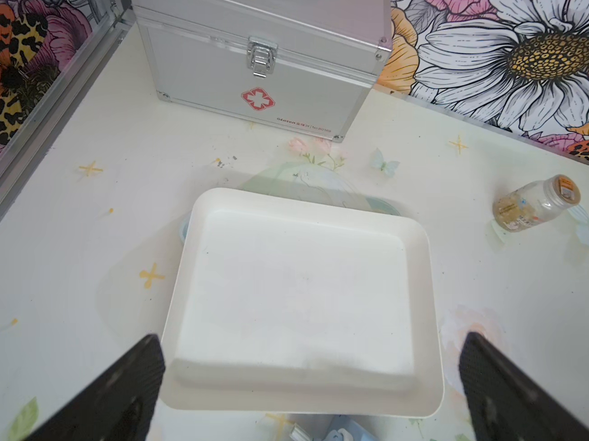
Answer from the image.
Question: how wide is the white box, more than 20 cm?
Answer: yes

Question: Camera-to-white box range in cm?
Answer: ~29.3 cm

